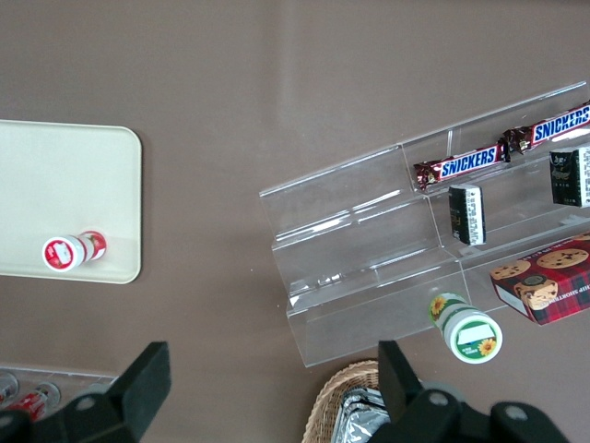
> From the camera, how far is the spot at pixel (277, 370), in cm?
63.5 centimetres
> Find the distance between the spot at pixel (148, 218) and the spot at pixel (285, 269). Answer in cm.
24.0 centimetres
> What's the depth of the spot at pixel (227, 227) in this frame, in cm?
60.1 centimetres
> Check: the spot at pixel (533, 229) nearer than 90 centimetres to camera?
yes
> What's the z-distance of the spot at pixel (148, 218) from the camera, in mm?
605 millimetres
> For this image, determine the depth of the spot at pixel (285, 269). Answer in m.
0.606 metres
